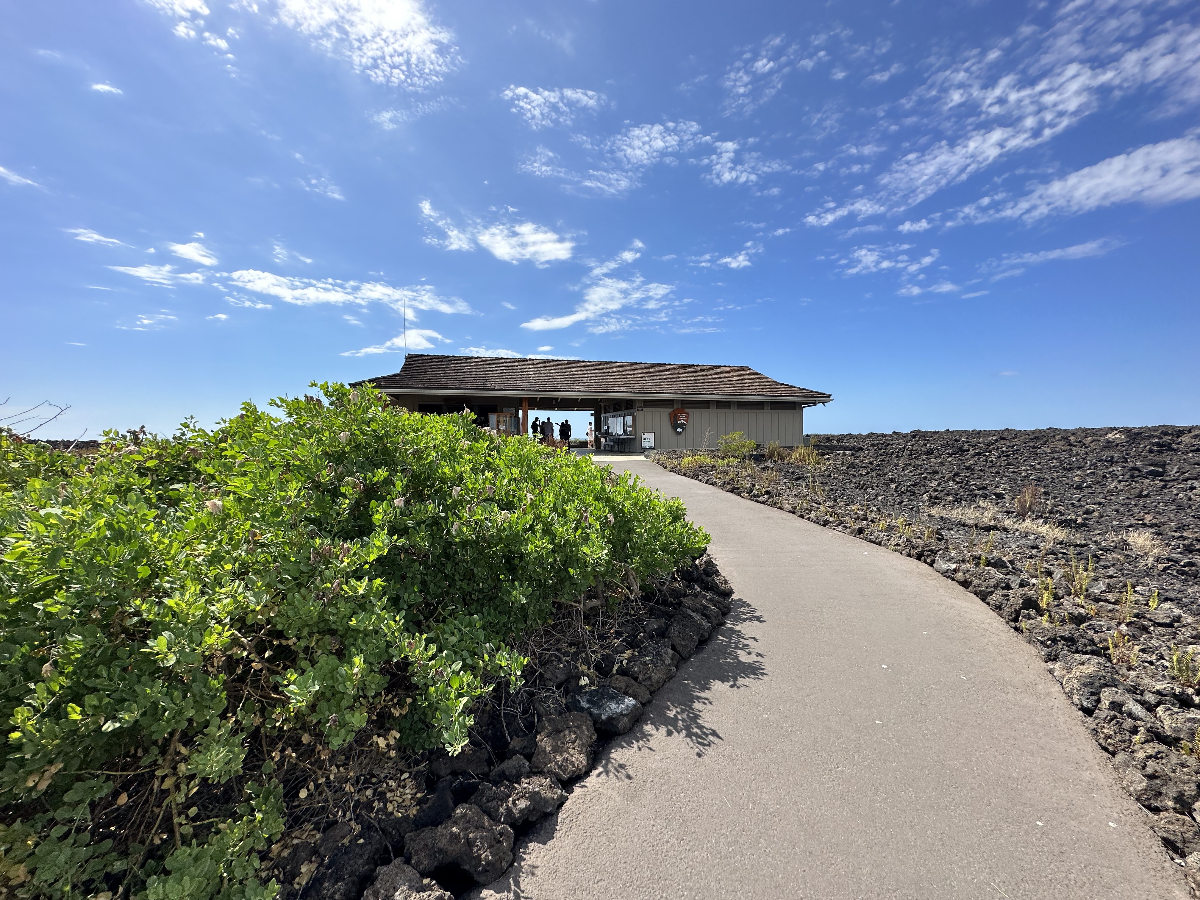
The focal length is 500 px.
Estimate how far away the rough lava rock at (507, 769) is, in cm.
243.4
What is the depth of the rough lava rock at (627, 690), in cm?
314.1
